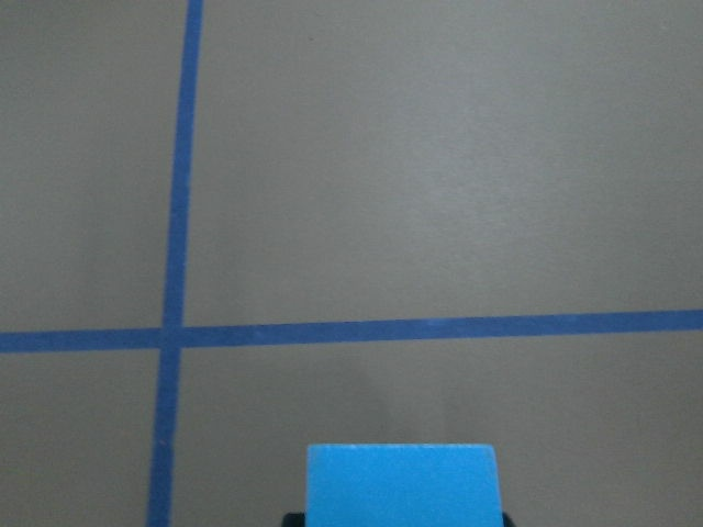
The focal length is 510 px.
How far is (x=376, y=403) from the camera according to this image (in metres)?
0.228

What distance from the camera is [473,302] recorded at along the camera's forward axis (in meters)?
0.246

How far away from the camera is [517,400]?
8.99 inches

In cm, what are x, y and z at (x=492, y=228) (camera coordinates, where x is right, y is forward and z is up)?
(7.2, 26.1, 1.7)

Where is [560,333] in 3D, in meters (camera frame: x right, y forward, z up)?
(0.099, 0.240, -0.034)

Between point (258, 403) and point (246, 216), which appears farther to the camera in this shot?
point (246, 216)

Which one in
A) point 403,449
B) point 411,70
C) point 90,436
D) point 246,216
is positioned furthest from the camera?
point 411,70

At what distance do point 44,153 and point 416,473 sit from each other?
0.262m

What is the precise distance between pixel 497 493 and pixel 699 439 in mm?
142

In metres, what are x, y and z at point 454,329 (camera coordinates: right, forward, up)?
(0.049, 0.241, -0.032)

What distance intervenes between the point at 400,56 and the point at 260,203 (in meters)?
0.126

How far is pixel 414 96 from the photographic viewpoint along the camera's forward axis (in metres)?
0.293

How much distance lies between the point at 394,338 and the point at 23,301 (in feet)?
0.596

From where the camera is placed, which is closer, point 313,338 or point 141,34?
point 313,338

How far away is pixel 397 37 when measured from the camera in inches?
12.22

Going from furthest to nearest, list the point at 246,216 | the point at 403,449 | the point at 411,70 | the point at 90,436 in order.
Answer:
the point at 411,70
the point at 246,216
the point at 90,436
the point at 403,449

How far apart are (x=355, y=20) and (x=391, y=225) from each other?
0.144 metres

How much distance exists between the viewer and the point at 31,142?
282mm

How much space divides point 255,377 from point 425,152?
14.9 centimetres

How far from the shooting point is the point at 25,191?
0.270 meters

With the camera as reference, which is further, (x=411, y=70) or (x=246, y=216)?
(x=411, y=70)

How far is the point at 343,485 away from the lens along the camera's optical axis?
13.8 centimetres

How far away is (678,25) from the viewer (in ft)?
1.029
